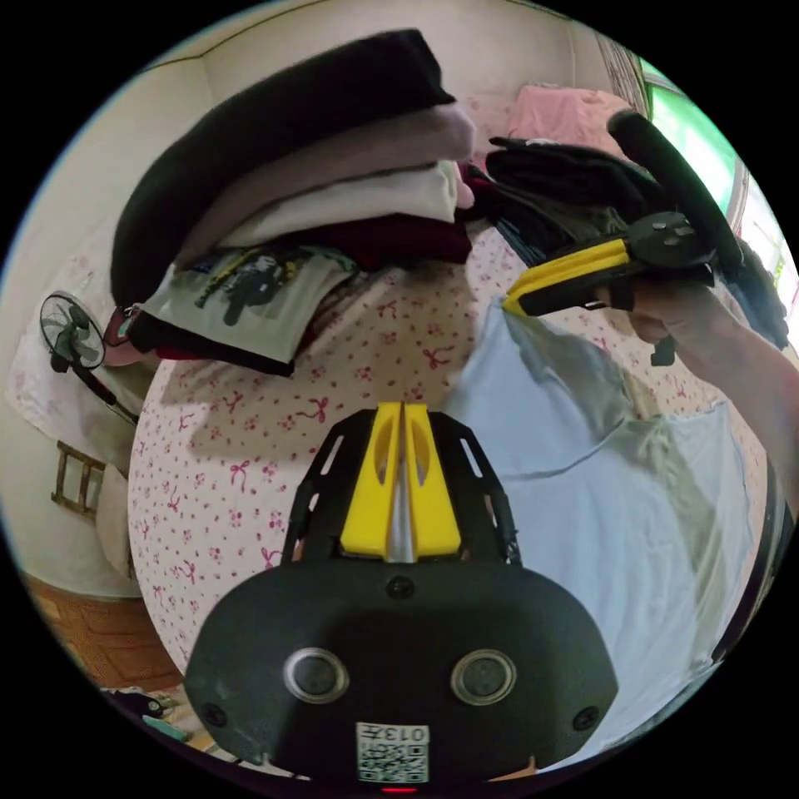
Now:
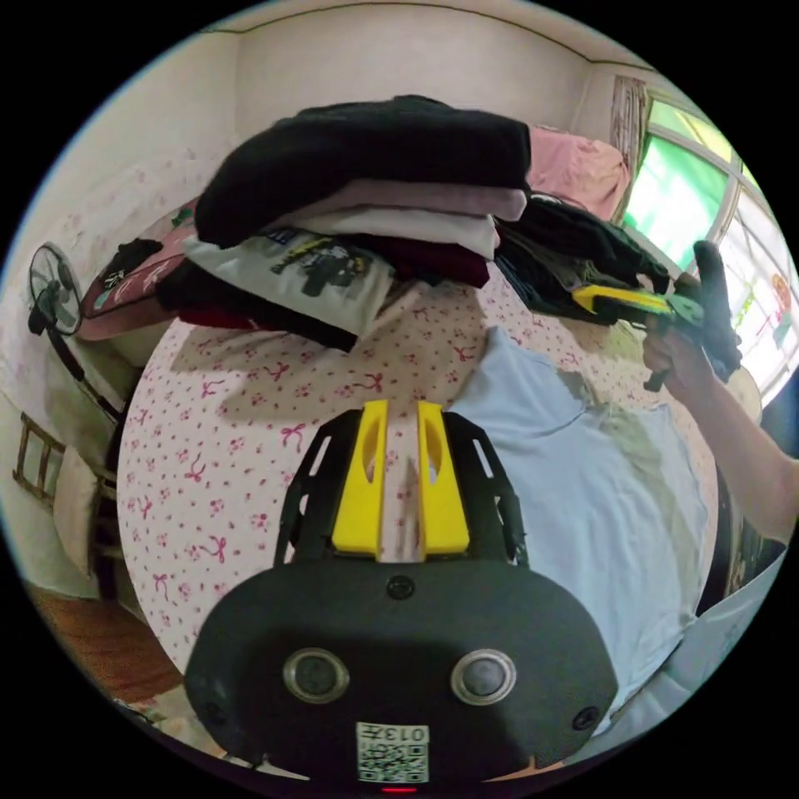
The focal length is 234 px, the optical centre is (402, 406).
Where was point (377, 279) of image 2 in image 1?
[306, 285]
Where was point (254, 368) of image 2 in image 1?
[215, 399]
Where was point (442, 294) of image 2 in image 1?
[418, 278]
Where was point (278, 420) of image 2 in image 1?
[229, 456]
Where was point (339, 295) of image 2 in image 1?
[257, 316]
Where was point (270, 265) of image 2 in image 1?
[194, 300]
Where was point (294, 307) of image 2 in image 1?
[219, 339]
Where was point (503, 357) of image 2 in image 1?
[498, 351]
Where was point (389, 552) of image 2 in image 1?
hidden
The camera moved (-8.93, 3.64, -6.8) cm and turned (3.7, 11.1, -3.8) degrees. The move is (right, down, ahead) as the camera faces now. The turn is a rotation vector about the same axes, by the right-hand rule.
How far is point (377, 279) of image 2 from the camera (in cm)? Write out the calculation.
Same point in image 1: (306, 285)
Lens distortion: too large to triangulate
Depth by eye ≈ 24.7 cm
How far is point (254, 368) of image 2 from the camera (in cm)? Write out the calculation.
Same point in image 1: (215, 399)
Lens distortion: too large to triangulate
Depth by eye ≈ 25.9 cm
